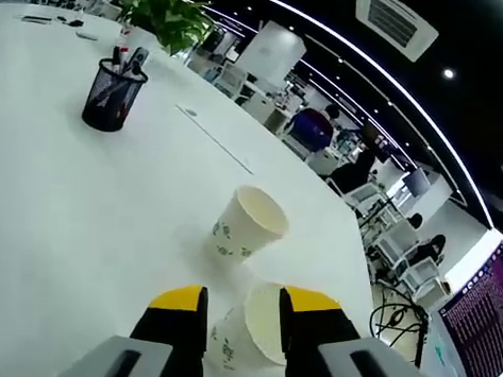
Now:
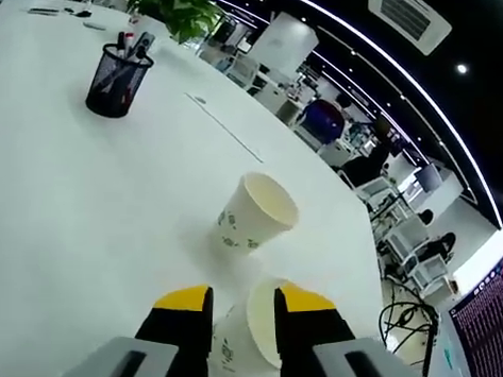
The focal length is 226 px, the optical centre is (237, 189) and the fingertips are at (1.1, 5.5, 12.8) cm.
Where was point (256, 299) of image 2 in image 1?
[254, 301]
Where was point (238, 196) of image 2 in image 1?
[232, 209]
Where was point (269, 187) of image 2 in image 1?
[261, 199]
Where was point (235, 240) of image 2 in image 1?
[229, 249]
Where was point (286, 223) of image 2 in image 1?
[277, 232]
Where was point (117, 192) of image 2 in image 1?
[115, 204]
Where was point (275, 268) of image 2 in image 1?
[268, 274]
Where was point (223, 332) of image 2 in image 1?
[224, 333]
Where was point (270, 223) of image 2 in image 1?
[262, 232]
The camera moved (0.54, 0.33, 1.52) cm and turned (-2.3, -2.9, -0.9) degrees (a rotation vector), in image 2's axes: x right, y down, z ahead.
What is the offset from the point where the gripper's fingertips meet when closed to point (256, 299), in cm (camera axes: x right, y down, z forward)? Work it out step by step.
Match in image 1: (254, 301)
Lens distortion: too large to triangulate
Estimated depth ≈ 13.0 cm
Right of the camera ≈ 1.2 cm
Down from the camera ≈ 7.0 cm
From the fingertips = (right, down, depth) - fingertips = (1.2, 7.0, 13.0) - (1.1, 5.5, 12.8) = (0.1, 1.5, 0.2) cm
If I closed now, would that point be between the fingertips? maybe
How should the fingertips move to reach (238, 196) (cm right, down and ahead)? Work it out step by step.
Match in image 1: (232, 209)
Lens distortion: small
With the camera's turn undone = (232, 209) rotated by (2.3, 2.9, 0.9) degrees = (243, 200)
Disparity in x = 243 - 238 = 5 px, too small to triangulate
Estimated depth ≈ 22.0 cm
Right of the camera ≈ 0.2 cm
Down from the camera ≈ 0.8 cm
From the fingertips = (right, down, depth) - fingertips = (0.2, 0.8, 22.0) - (1.1, 5.5, 12.8) = (-0.9, -4.7, 9.2) cm
If I closed now, would that point be between the fingertips? no
